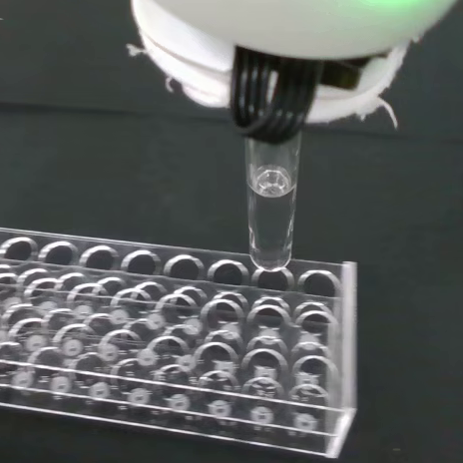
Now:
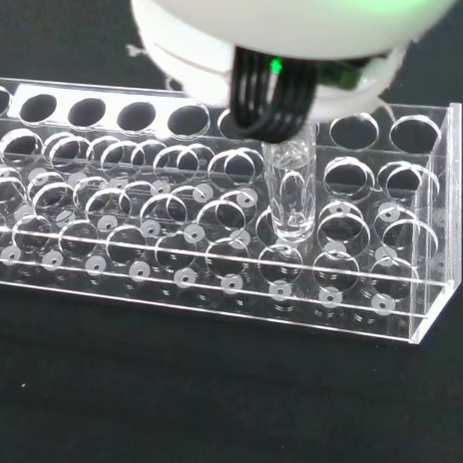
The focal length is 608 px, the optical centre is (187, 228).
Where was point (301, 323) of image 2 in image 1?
[238, 440]
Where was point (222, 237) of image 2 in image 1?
[170, 363]
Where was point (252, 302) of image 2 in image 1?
[197, 421]
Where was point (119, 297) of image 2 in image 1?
[78, 415]
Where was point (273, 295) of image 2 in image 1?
[213, 415]
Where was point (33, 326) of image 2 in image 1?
[1, 443]
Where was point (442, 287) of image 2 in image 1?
[344, 413]
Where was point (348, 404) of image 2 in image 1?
out of view
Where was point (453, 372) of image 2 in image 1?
out of view
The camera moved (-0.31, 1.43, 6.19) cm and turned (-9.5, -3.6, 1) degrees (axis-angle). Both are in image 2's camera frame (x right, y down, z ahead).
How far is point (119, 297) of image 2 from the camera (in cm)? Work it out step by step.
In image 1: (78, 415)
Lens distortion: small
With the camera's turn undone = (78, 415) rotated by (9.5, 3.6, -1) degrees = (123, 309)
Disparity in y = 309 - 297 = 12 px
Pixels from centre = 309 - 228 = 81 px
Depth = (focal length × move down - pixels from centre × move ahead) / disparity = (608 × 1.43 - 81 × 6.19) / 12 = (869.44 - 501.39) / 12 = 368.05 / 12 = 30.7 cm
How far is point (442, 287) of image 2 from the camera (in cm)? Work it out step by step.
In image 1: (344, 413)
Lens distortion: small
With the camera's turn undone = (344, 413) rotated by (9.5, 3.6, -1) degrees = (381, 307)
Disparity in x = 381 - 442 = -61 px
Pixels from centre = 381 - 187 = 194 px
Depth = (focal length × move right - pixels from centre × move ahead) / disparity = (608 × (-0.31) - 194 × 6.19) / (-61) = (-188.48 - 1200.86) / (-61) = -1389.34 / (-61) = 22.8 cm
